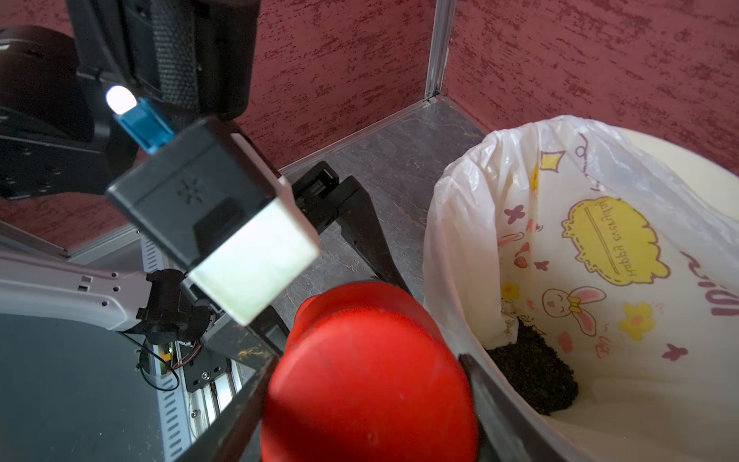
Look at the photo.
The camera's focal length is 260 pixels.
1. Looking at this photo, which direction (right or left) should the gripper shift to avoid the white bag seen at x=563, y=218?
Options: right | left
left
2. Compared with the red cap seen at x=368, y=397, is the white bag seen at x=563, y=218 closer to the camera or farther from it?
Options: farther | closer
farther
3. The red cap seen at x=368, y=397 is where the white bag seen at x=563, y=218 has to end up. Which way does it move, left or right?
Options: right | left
left
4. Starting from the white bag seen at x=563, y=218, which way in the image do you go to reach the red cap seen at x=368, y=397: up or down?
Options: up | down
down
